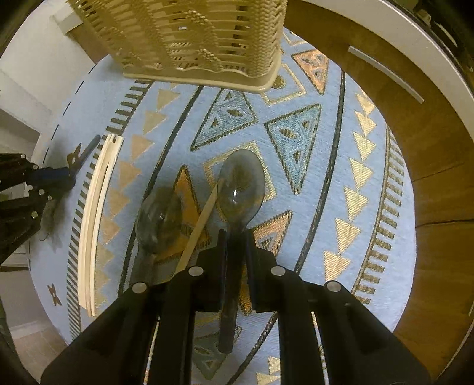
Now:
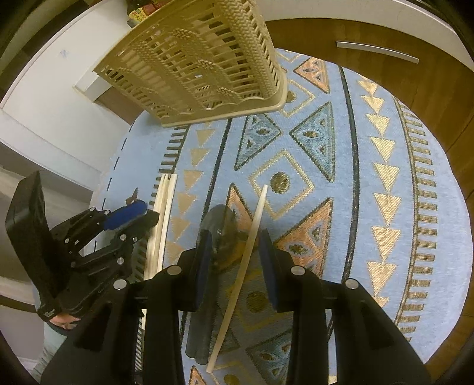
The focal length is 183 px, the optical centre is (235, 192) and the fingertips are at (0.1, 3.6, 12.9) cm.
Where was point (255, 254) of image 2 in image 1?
[196, 252]
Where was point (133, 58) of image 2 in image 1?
out of view
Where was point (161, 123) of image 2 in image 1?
[123, 72]
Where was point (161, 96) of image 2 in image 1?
[131, 42]
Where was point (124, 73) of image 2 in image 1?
[98, 8]
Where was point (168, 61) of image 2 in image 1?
[153, 2]
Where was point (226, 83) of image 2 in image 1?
[212, 45]
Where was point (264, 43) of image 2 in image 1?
[278, 17]
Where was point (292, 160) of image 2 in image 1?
[259, 157]
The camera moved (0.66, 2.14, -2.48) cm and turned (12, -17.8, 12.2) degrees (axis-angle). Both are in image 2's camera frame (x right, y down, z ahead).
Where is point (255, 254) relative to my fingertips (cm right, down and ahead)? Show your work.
Match in image 1: (196, 252)
Lens distortion: small
Without the rotation = (196, 252) rotated by (-12, 17.8, -12.2) degrees = (271, 299)
Parallax in y = 299 - 254 = 45 px
Pixels from centre = 299 - 192 = 107 px
Depth = (focal length · move down - pixels from centre · move ahead) / parallax = (183 · 2.14 - 107 · (-2.48)) / 45 = (391.62 - (-265.36)) / 45 = 656.98 / 45 = 14.6 cm
Right of the camera ≈ 1.6 cm
Down from the camera ≈ 5.1 cm
Offset = (right, down, depth) - fingertips = (1.6, 5.1, 14.6) - (0.1, 3.6, 12.9) = (1.5, 1.5, 1.7) cm
Between the fingers? no
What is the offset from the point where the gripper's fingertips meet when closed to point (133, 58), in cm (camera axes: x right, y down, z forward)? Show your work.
Match in image 1: out of view, so can't triangulate
Estimated depth ≈ 11.6 cm
Right of the camera ≈ -9.6 cm
Down from the camera ≈ -12.6 cm
Offset = (right, down, depth) - fingertips = (-9.6, -12.6, 11.6) - (0.1, 3.6, 12.9) = (-9.7, -16.2, -1.3) cm
Between the fingers? no
